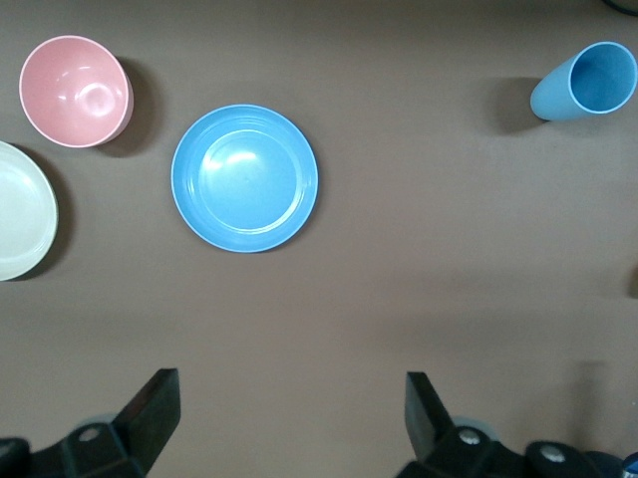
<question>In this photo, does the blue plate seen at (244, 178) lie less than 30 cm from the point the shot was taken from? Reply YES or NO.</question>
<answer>NO.</answer>
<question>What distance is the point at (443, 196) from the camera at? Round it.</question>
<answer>55 cm.</answer>
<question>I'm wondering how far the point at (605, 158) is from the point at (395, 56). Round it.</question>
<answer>33 cm.</answer>
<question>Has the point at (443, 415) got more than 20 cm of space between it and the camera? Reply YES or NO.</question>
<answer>NO.</answer>
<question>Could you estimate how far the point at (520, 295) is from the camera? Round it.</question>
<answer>56 cm.</answer>
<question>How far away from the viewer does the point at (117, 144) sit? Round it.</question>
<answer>54 cm.</answer>
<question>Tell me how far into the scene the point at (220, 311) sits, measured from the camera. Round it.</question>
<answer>57 cm.</answer>
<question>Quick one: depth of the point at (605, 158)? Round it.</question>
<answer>54 cm.</answer>
